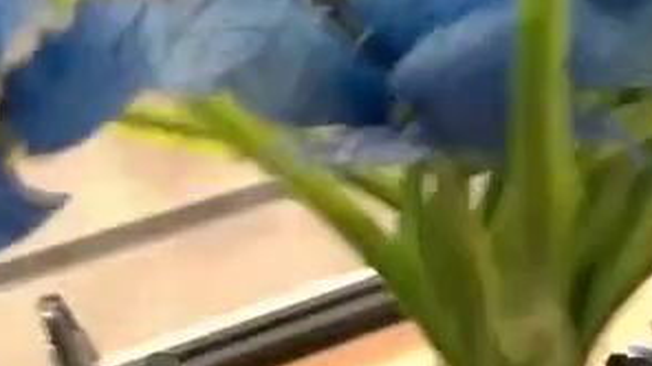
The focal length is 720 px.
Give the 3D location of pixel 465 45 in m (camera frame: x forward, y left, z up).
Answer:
(0.100, -0.019, 0.019)

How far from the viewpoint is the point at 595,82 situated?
10.5 centimetres

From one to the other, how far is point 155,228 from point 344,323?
143.2cm

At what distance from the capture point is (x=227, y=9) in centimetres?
10.5

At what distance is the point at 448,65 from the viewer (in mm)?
101

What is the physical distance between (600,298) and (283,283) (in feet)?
4.634

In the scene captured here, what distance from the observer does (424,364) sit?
326 millimetres

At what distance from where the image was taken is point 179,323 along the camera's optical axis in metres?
1.468

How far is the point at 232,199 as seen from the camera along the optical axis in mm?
1751

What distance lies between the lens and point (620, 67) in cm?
10.5

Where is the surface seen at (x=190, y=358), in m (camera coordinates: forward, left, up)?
(0.333, 0.064, -0.083)

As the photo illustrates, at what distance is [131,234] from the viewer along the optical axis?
1701 mm

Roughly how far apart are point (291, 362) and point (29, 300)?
4.641 ft

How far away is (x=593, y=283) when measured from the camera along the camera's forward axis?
12.5cm

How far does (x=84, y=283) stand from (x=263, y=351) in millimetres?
1377

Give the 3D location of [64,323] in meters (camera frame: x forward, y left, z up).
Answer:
(0.328, 0.122, -0.065)
